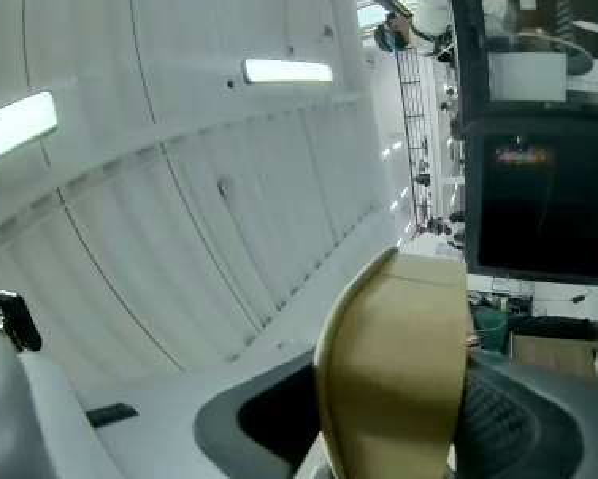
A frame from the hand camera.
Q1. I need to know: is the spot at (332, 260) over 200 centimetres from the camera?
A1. Yes.

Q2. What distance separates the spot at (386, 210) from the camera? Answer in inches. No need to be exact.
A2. Approximately 152 inches.

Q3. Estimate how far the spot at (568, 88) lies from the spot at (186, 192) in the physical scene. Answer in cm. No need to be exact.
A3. Approximately 191 centimetres.

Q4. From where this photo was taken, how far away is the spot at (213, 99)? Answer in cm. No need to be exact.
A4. Approximately 171 centimetres.

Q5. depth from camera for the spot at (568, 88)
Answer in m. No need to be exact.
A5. Approximately 0.13 metres.

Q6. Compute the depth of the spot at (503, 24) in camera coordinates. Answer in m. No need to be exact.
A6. Approximately 0.15 metres.

